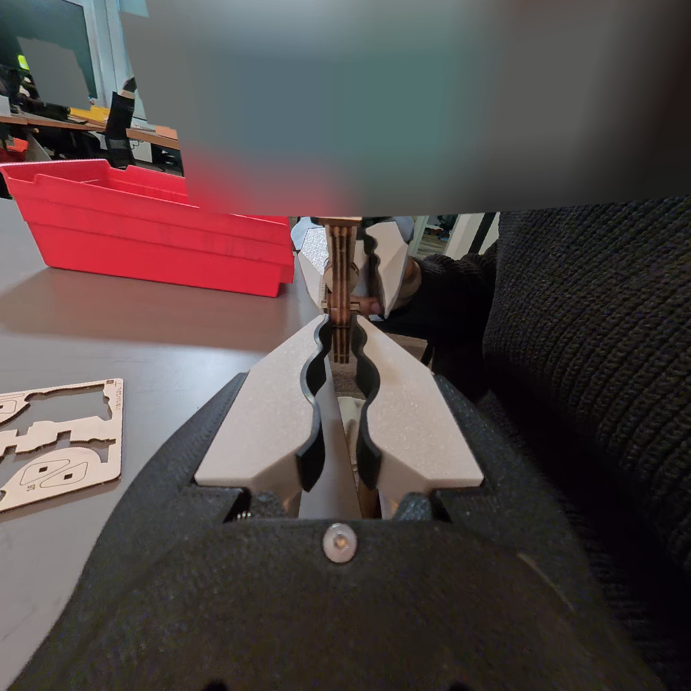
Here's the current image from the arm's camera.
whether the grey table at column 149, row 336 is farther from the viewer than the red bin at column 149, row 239 no
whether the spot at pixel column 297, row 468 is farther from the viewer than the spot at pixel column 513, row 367 no
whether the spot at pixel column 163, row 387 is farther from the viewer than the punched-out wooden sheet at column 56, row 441 yes
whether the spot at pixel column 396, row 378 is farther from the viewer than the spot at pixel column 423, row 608 yes
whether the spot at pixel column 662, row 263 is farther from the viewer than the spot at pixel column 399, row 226 no
